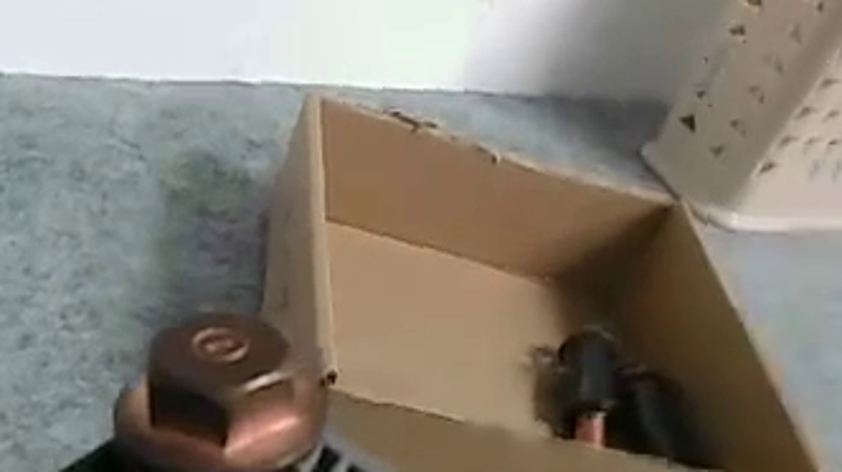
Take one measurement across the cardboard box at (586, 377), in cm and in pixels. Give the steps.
True span ≈ 16.7 cm
Opposite edges: (267, 279), (810, 447)
Span in the image = √((810 - 267)² + (447 - 279)²) = 568 px
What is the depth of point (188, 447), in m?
0.11
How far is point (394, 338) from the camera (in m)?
0.39
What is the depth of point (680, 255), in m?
0.42
